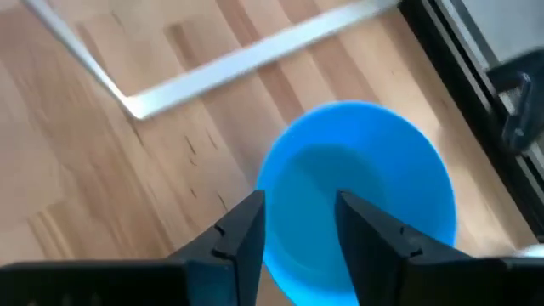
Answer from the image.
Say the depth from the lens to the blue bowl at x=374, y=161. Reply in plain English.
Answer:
Maybe 7.2 inches.
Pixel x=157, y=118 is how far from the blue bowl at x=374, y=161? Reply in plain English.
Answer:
Approximately 5.7 inches.
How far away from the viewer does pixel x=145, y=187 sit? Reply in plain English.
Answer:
Its depth is about 6.5 inches.
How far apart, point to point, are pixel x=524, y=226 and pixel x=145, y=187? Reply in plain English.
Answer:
~11.5 inches
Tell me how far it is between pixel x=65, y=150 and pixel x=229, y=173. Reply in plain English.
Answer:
Around 3.8 inches.
